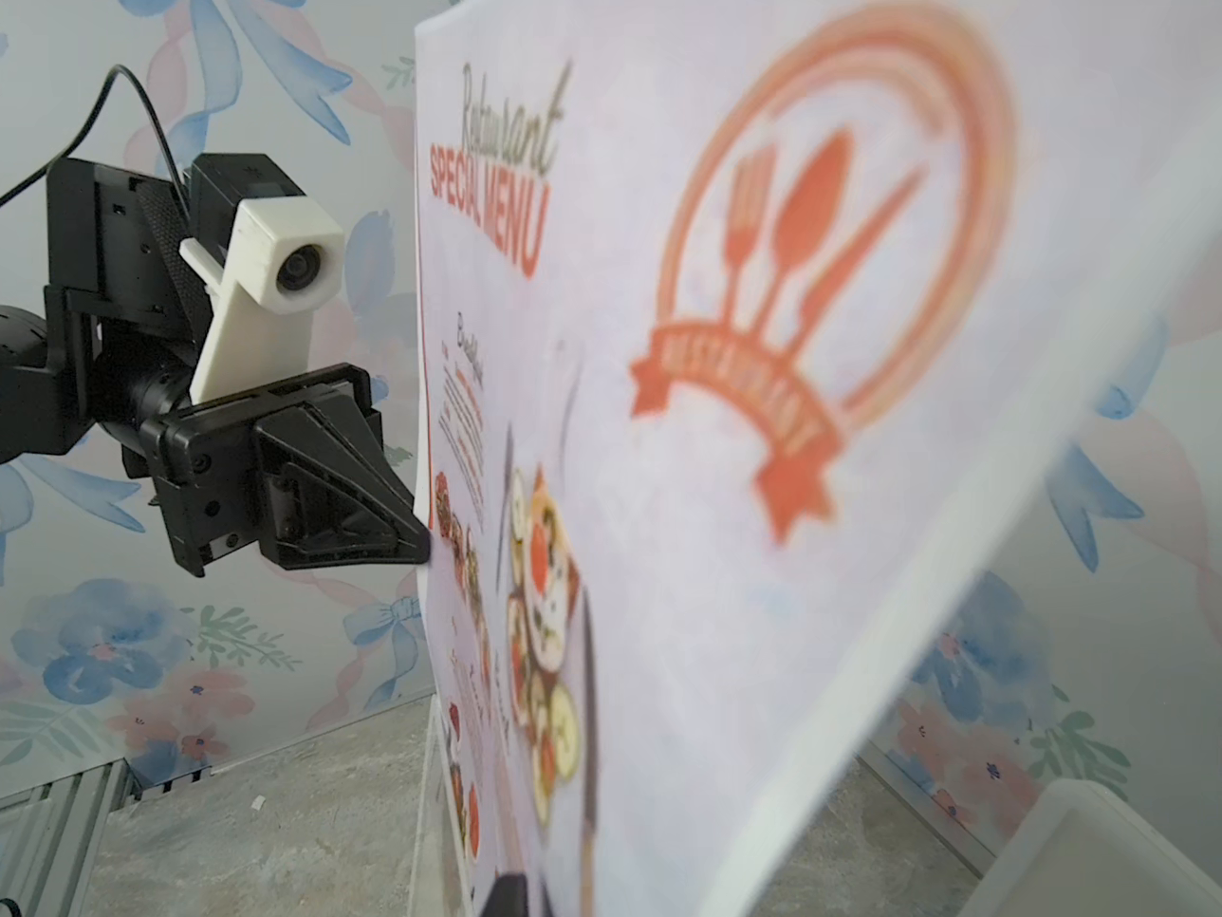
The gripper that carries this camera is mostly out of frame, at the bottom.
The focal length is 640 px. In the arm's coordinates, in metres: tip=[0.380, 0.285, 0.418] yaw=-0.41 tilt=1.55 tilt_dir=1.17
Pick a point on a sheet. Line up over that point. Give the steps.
Sheet: at (798, 470)
Spot straight below the gripper: (589, 909)
Offset right in the image ≈ 0.022 m
Offset up in the image ≈ -0.012 m, after correcting for the viewing angle (in raw pixels, the point is above the landing spot)
Image right, in the arm's axes = (cos(yaw), sin(yaw)) = (cos(-0.41), sin(-0.41)) = (0.917, -0.399)
Image up, in the arm's axes = (-sin(yaw), cos(yaw)) = (0.399, 0.917)
Move = offset right × image right + offset up × image up = 0.022 × (0.917, -0.399) + (-0.012) × (0.399, 0.917) = (0.015, -0.020) m
Target = tip + move = (0.380, 0.285) + (0.015, -0.020) = (0.395, 0.265) m
Length of the move = √(0.015² + (-0.020)²) = 0.025 m
Lined up already (within 0.02 m)? 0.025 ≥ 0.02, so no
